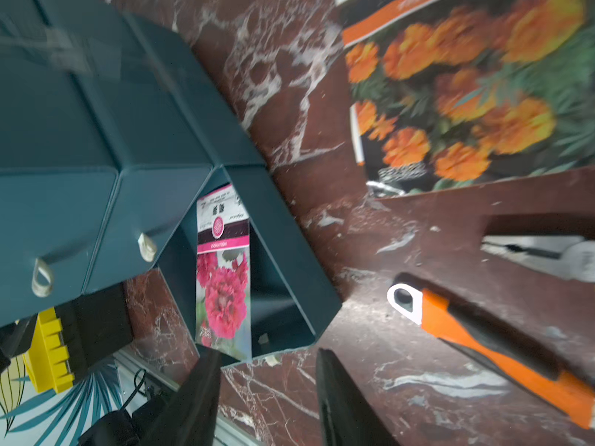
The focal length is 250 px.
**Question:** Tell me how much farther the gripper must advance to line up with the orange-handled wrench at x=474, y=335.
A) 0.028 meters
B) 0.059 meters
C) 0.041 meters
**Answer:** B) 0.059 meters

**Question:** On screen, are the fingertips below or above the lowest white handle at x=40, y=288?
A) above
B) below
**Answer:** B) below

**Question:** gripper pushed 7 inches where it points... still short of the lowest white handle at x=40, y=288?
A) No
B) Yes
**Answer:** A) No

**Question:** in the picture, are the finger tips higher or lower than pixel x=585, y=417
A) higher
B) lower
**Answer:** A) higher

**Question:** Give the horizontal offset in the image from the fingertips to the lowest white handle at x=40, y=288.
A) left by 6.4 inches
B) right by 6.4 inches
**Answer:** A) left by 6.4 inches

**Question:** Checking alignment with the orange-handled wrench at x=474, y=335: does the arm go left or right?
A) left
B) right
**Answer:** B) right

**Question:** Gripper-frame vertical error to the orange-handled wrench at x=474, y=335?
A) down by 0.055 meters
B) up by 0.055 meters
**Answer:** A) down by 0.055 meters

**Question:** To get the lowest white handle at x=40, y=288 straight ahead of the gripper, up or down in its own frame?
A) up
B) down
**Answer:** B) down

